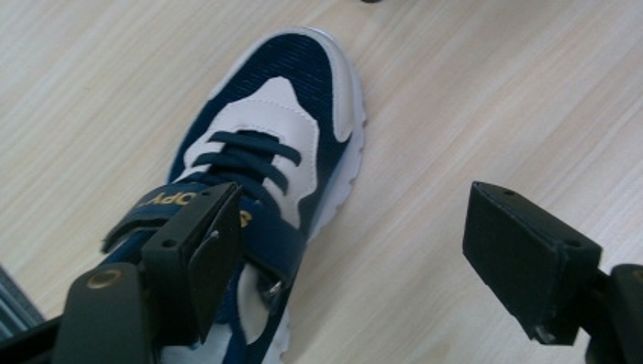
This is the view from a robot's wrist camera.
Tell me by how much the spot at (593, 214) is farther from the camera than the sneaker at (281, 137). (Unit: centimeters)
3.8

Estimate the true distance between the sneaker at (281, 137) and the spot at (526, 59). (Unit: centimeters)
15.9

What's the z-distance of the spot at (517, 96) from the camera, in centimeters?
19.6

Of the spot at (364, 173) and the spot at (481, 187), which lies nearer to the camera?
spot at (481, 187)

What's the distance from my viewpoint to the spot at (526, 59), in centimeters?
19.7

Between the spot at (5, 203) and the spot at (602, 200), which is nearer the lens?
spot at (602, 200)

